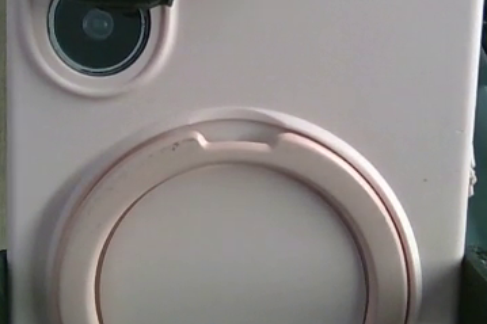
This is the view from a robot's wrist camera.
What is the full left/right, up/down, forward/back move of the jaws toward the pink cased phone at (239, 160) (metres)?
0.001 m to the right, 0.028 m up, 0.002 m back

